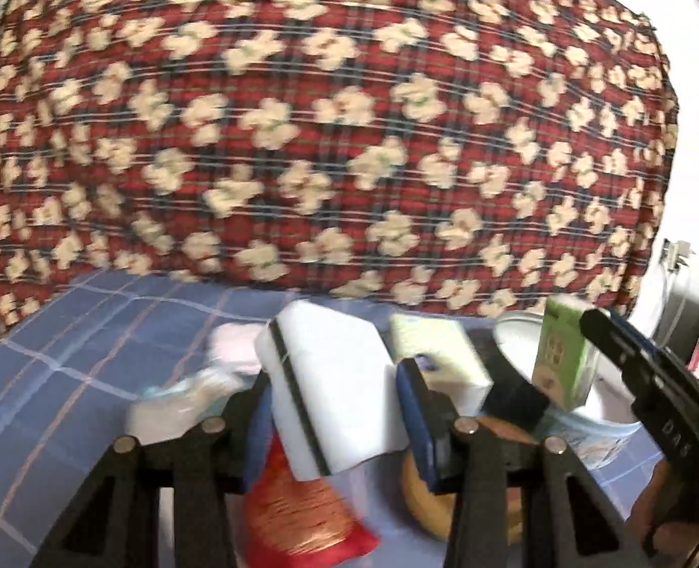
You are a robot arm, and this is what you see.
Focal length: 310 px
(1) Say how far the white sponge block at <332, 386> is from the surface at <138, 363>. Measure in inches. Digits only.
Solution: 10.9
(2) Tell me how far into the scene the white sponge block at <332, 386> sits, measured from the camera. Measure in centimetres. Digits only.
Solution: 10.6
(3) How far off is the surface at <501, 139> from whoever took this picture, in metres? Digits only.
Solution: 0.410
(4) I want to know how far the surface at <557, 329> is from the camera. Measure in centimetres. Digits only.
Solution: 17.1
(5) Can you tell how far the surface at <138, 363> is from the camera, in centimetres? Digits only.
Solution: 26.8
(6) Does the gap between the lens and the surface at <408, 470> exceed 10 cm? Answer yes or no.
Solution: Yes.
